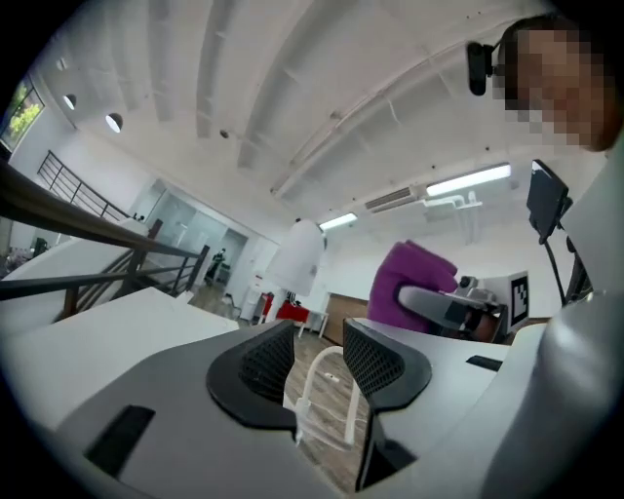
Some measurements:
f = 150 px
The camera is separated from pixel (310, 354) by 268.3 cm.
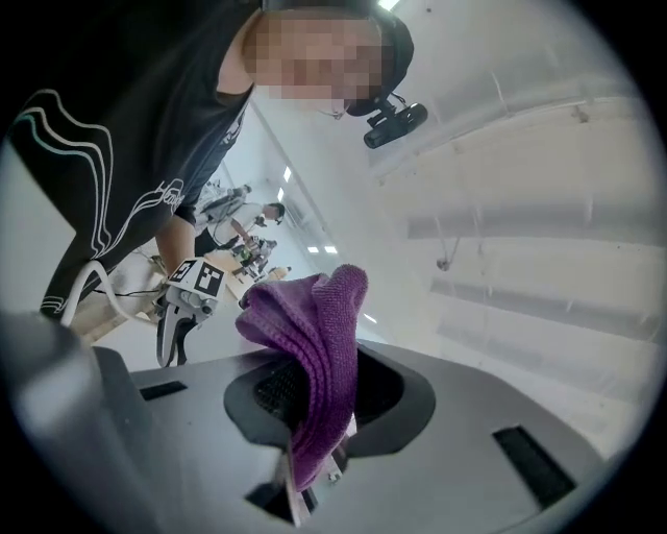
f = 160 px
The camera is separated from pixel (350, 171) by 254.5 cm.
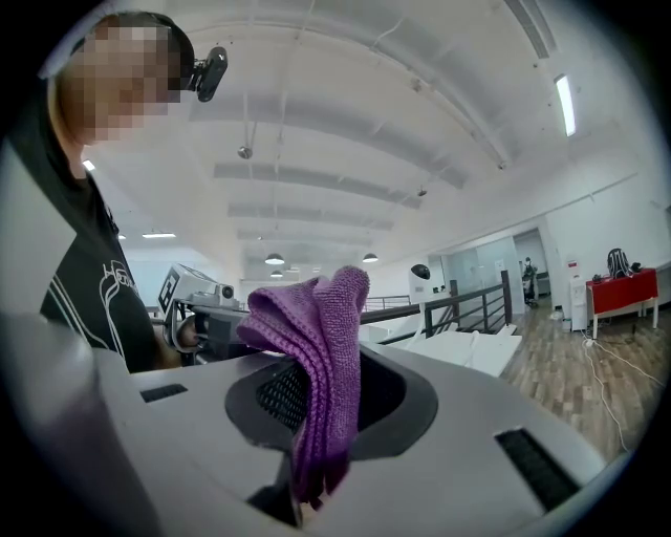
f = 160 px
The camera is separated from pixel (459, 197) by 360.5 cm.
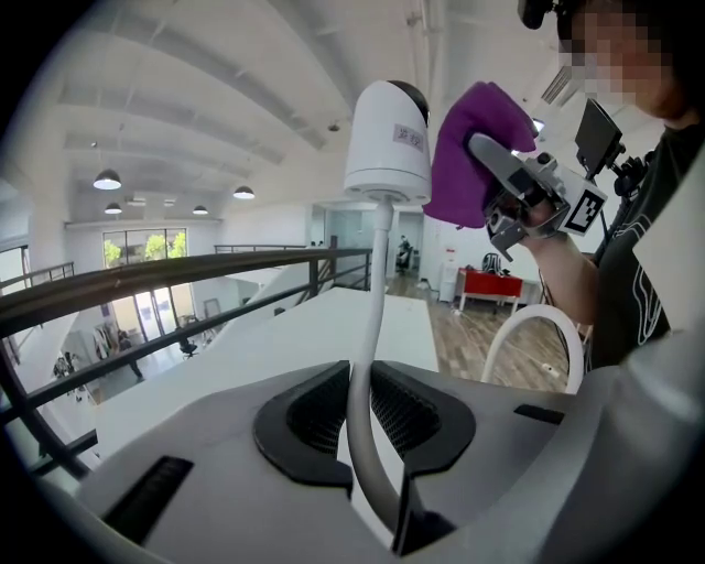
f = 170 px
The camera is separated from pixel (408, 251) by 632.4 cm.
